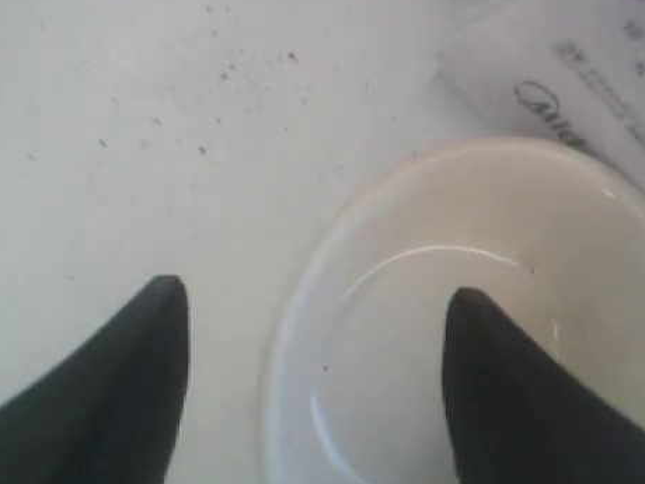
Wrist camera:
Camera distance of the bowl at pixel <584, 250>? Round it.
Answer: 20 centimeters
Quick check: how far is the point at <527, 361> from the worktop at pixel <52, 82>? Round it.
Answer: 15 centimeters
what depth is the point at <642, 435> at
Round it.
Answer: 8 centimeters
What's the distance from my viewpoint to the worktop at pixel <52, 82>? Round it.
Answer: 19 centimeters
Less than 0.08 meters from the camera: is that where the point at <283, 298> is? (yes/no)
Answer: no
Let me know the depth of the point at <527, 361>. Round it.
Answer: 10 centimeters
